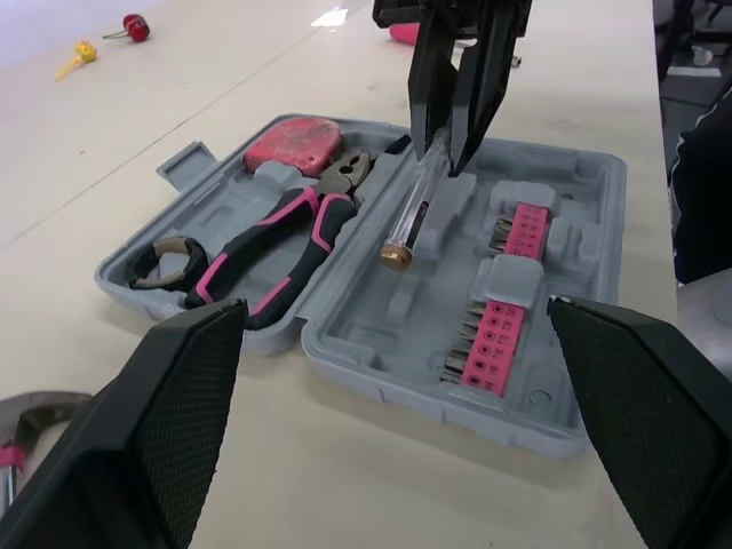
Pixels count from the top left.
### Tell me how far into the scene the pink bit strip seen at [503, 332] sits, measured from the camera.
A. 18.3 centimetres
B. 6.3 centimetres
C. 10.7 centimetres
A

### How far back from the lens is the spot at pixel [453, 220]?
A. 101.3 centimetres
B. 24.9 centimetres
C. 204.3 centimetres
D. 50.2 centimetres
B

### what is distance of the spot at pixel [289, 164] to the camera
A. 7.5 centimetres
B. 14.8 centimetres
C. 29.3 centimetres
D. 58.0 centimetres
C

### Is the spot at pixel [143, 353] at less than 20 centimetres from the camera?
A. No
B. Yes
B

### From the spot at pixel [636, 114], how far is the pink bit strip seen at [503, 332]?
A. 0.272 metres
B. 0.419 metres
A

